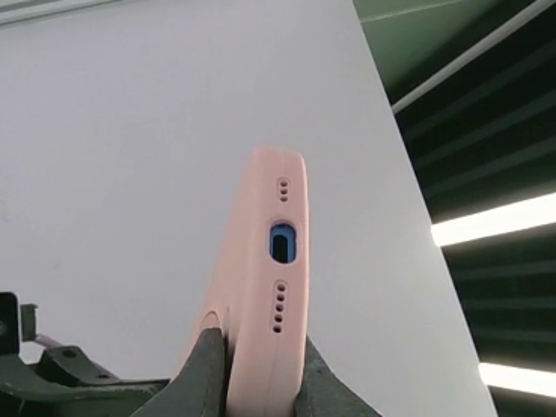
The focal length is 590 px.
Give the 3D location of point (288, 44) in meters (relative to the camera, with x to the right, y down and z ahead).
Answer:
(0.016, -0.257, 0.965)

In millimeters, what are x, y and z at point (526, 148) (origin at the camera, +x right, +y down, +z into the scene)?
(981, -234, 2379)

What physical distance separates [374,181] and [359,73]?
179 millimetres

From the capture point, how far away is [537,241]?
2.443 metres

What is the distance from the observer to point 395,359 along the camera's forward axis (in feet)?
3.044

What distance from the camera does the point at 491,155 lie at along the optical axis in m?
2.603

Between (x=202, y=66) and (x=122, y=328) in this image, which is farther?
(x=202, y=66)

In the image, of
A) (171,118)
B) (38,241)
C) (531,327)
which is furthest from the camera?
(531,327)

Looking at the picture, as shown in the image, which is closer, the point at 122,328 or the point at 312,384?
the point at 312,384

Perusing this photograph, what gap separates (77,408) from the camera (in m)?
0.243

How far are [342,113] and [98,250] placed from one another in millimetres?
437

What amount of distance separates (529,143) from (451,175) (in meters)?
0.514

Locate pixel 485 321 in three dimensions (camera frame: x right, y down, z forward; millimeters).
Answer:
(1004, 546, 2825)

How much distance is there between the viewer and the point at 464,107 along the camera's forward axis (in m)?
2.659

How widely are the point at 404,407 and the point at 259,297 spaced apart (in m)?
0.890

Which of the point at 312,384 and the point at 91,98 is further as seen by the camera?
the point at 91,98

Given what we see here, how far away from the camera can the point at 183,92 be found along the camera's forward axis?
0.907 m

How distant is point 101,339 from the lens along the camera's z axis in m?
0.820

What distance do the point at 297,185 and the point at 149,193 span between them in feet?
2.525

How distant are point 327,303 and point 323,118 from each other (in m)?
0.293

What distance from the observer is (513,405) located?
2.770 metres

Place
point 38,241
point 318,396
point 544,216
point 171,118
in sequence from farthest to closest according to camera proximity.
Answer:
point 544,216, point 171,118, point 38,241, point 318,396

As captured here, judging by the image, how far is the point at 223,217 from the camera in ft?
2.928
